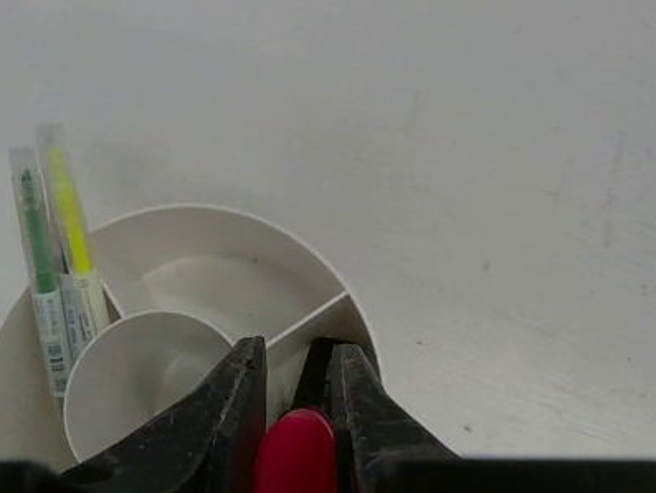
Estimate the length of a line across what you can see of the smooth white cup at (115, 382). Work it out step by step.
True span ≈ 5.4 cm
Edges: (64, 417), (204, 323)
Apparent span = √((204 - 64)² + (417 - 323)²) = 169 px
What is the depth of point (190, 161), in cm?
34.7
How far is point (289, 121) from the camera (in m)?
0.35
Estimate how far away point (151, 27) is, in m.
0.36
